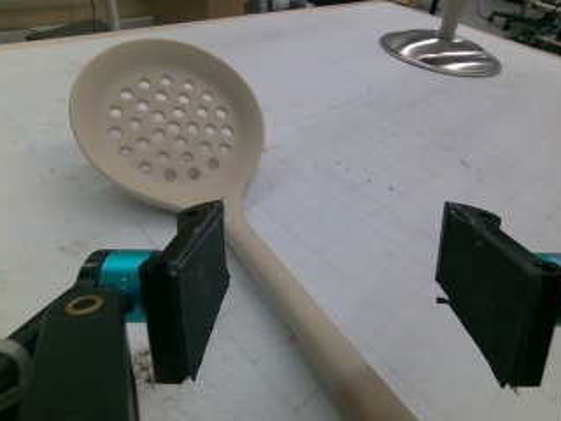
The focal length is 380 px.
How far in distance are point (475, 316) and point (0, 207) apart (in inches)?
8.53

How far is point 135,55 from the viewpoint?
213mm

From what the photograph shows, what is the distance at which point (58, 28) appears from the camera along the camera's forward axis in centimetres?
205.7

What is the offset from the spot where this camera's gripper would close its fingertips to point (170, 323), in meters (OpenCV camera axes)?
(-0.035, 0.014, -0.042)

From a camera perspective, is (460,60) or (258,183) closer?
(258,183)

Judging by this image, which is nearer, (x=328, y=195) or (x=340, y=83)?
(x=328, y=195)

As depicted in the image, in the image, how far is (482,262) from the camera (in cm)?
8.1

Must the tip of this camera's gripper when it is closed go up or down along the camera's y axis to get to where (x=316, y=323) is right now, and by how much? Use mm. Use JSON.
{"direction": "down", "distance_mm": 40}

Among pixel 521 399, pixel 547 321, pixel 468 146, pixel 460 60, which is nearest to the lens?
pixel 547 321

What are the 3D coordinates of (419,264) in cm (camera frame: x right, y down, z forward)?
(7.1, 2.7, 19.1)

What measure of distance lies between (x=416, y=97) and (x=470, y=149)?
0.293 ft

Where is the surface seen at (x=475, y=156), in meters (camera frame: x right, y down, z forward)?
(0.147, -0.040, 0.278)

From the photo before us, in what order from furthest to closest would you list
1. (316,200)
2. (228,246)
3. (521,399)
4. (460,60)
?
(460,60) → (316,200) → (228,246) → (521,399)

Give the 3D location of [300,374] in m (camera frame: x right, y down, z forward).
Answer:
(0.008, 0.062, 0.143)

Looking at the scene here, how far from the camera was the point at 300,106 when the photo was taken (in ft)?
1.02

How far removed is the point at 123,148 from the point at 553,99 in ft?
1.38

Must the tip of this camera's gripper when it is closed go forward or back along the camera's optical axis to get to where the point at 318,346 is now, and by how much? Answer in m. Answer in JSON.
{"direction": "forward", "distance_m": 0.039}

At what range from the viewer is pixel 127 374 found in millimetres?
53

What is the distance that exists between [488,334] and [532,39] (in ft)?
11.91

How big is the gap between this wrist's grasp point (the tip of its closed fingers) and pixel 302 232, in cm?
8.8

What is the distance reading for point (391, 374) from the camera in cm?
14.6

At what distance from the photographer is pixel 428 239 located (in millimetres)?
206

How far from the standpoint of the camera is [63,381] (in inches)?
2.02

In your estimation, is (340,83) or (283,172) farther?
(340,83)

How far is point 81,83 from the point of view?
0.20 m

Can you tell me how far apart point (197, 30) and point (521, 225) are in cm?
38.2

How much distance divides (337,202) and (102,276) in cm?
16.0
